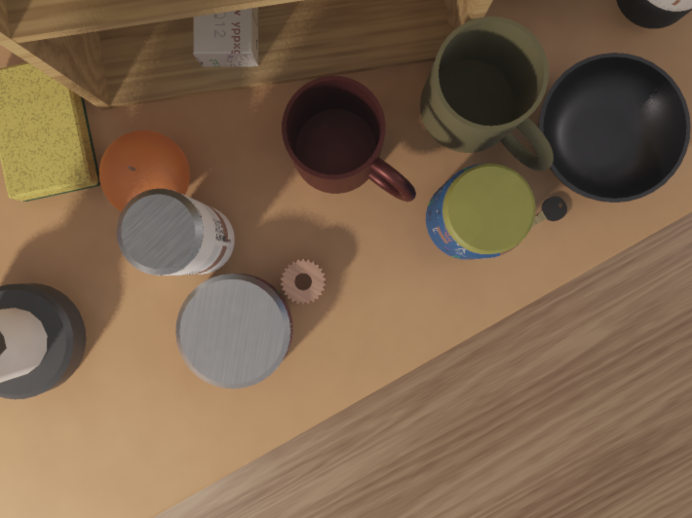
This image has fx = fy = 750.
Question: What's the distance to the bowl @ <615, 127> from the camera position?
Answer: 58.1 centimetres

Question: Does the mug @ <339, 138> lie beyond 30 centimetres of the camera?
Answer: Yep

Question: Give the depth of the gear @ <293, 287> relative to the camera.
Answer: 56.5 centimetres

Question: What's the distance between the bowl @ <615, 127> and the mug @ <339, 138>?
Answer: 21.1 centimetres

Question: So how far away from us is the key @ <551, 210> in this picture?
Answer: 58.2 centimetres

